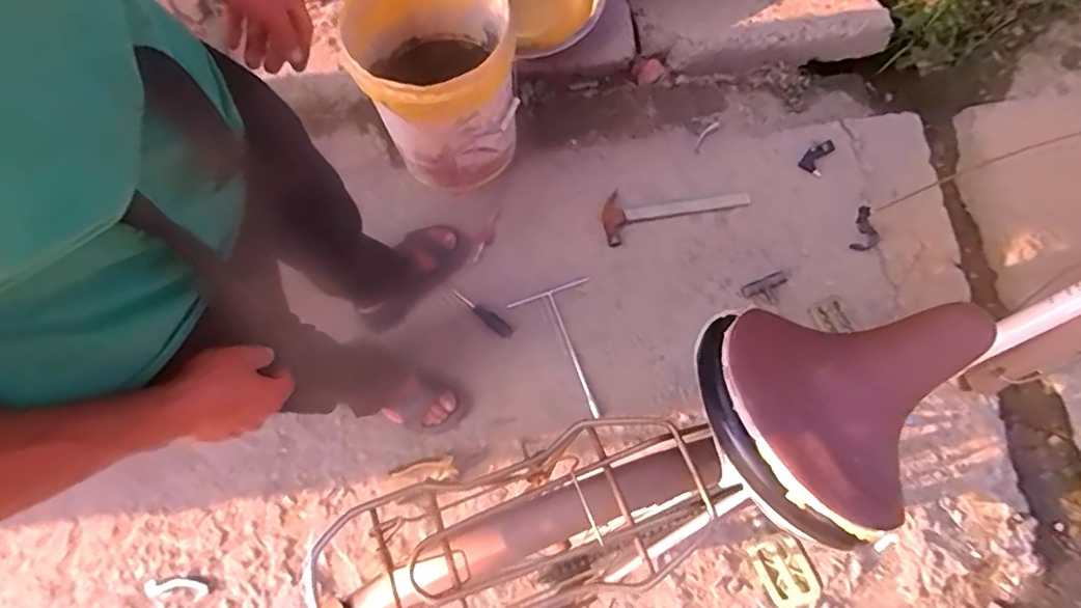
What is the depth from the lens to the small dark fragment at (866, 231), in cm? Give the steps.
Edges: (869, 206), (859, 251)
Real size across the line of sight ≈ 10.0 cm
Size in pixels = √((869 - 859)² + (251 - 206)²) = 46 px
Focal length ≈ 600 px
Depth = focal length · real size / size in pixels = 600 · 10.0 / 46 = 130.4 cm
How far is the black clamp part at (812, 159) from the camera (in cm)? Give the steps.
Edges: (830, 139), (811, 174)
Real size across the line of sight ≈ 9.1 cm
Size in pixels = √((830 - 811)² + (174 - 139)²) = 40 px
Depth = focal length · real size / size in pixels = 600 · 9.1 / 40 = 136.5 cm
